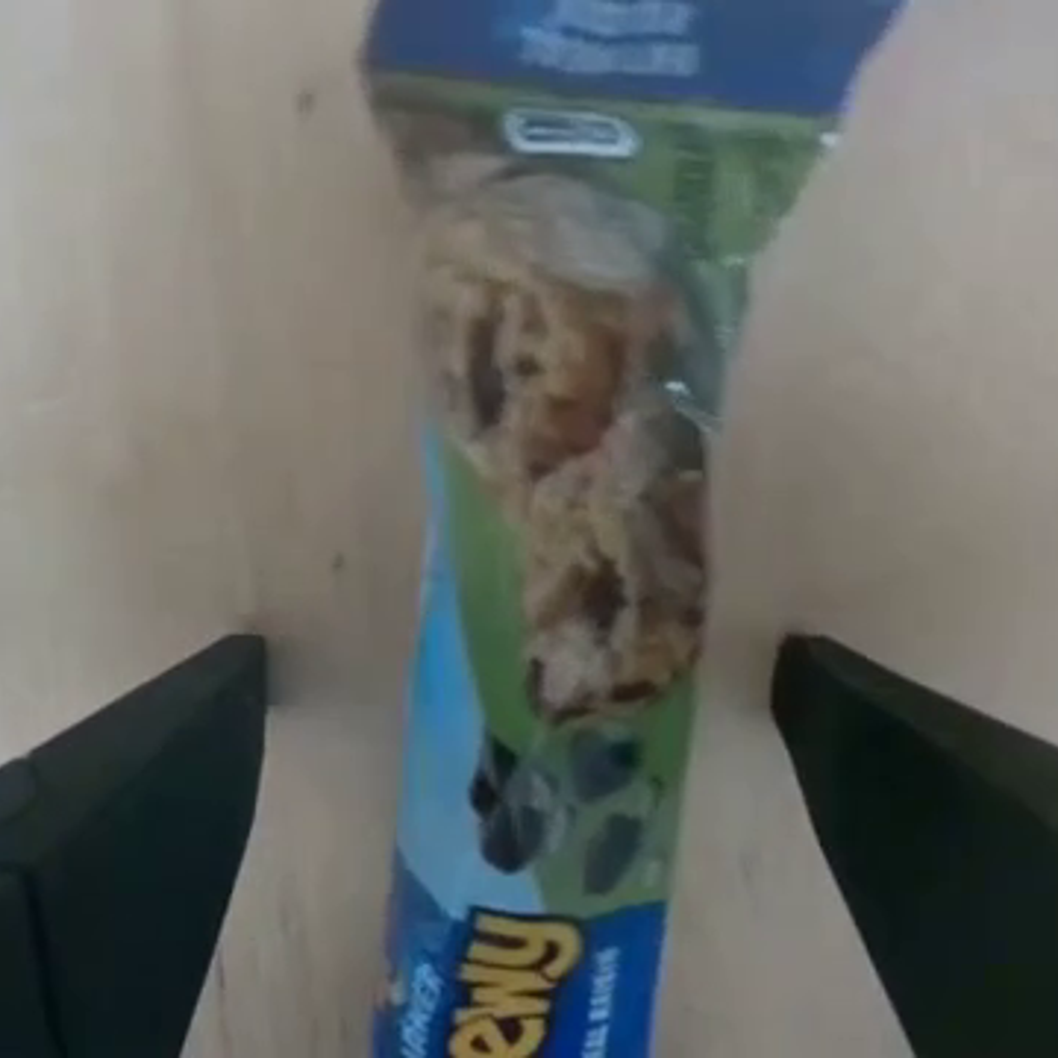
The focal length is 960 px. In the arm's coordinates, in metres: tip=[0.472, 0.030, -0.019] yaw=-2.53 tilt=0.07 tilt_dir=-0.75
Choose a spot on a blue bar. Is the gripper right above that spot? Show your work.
Blue bar: at (577, 559)
Going straight down, the gripper lands at: (531, 689)
Offset right in the picture ≈ 0.001 m
Offset up in the picture ≈ 0.024 m
Picture right, in the arm's axes = (cos(yaw), sin(yaw)) = (cos(-2.53), sin(-2.53)) = (-0.819, -0.574)
Picture up, in the arm's axes = (-sin(yaw), cos(yaw)) = (0.574, -0.819)
Move = offset right × picture right + offset up × picture up = 0.001 × (-0.819, -0.574) + 0.024 × (0.574, -0.819) = (0.013, -0.020) m
Goal = tip + move = (0.472, 0.030) + (0.013, -0.020) = (0.485, 0.010) m
Length of the move = √(0.013² + (-0.020)²) = 0.024 m
Lined up (within 0.02 m)? 0.024 ≥ 0.02, so no
